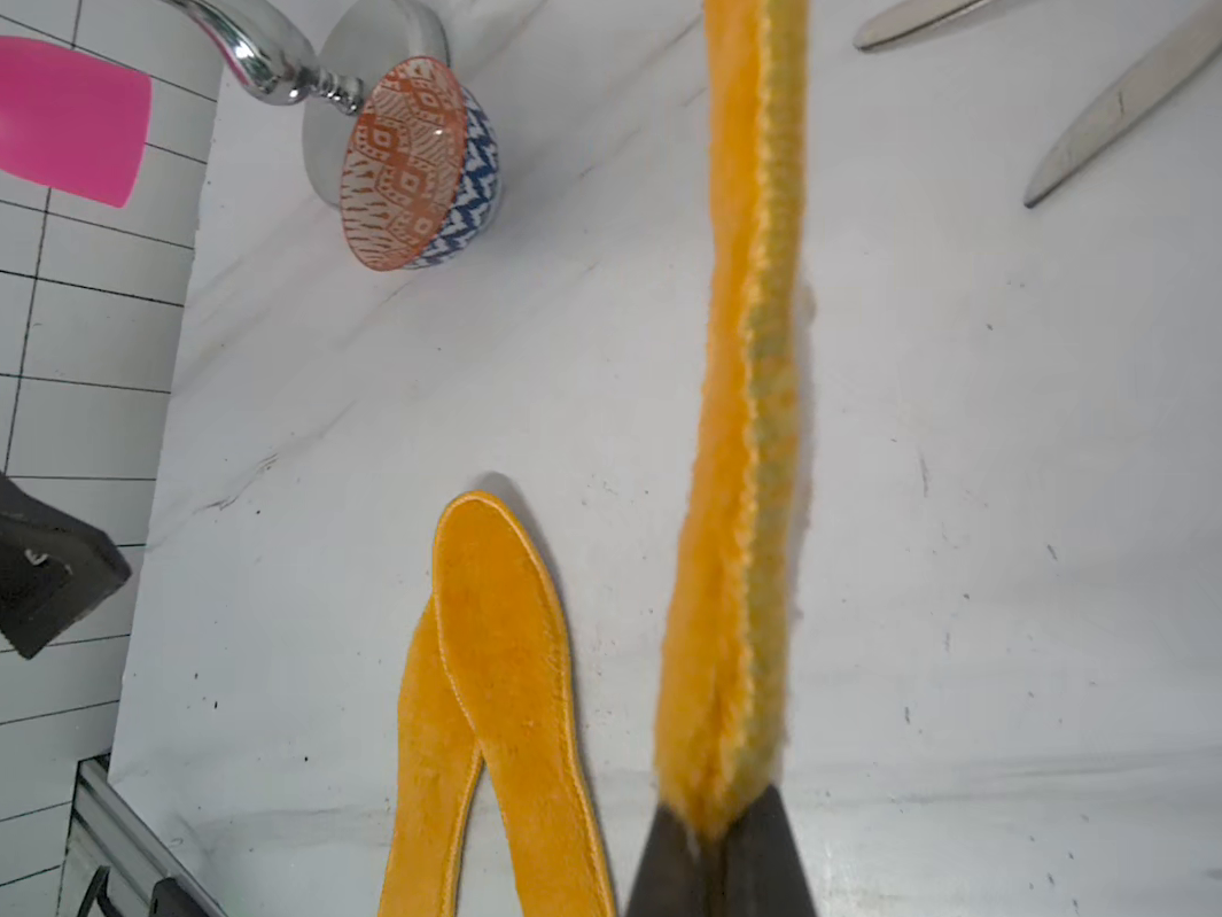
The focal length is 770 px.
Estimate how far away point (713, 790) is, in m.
0.080
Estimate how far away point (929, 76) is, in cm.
32.3
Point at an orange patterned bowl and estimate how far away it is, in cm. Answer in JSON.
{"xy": [409, 148], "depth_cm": 48.9}
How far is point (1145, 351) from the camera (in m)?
0.266
